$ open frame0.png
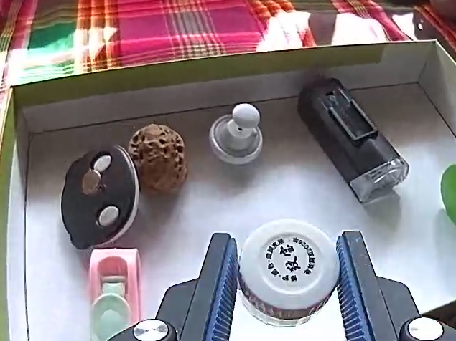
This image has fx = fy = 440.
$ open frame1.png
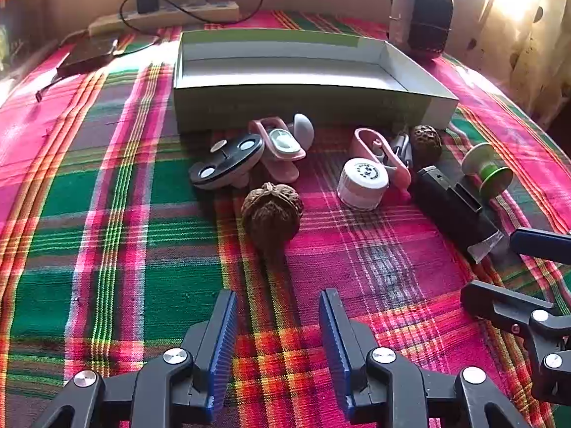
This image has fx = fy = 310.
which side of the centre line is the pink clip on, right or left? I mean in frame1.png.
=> right
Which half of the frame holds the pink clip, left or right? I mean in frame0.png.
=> left
